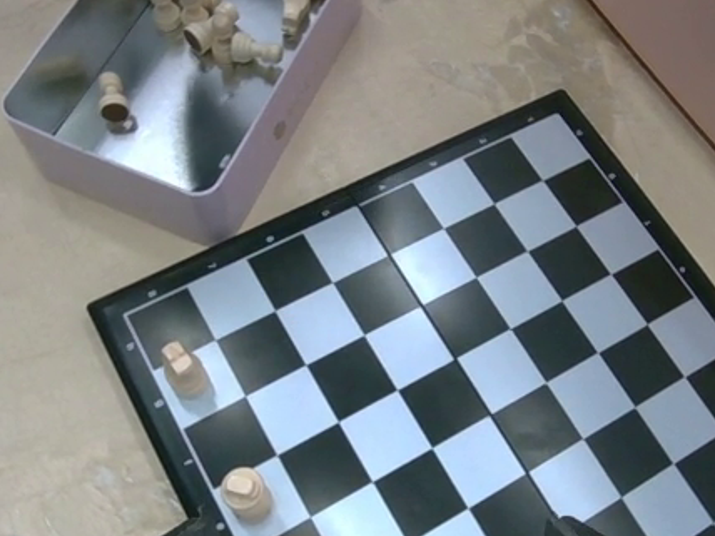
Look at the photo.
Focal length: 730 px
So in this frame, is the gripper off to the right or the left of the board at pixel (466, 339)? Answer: left
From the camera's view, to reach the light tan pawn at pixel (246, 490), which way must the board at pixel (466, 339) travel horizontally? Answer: left
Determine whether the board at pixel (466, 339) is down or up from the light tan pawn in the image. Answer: up
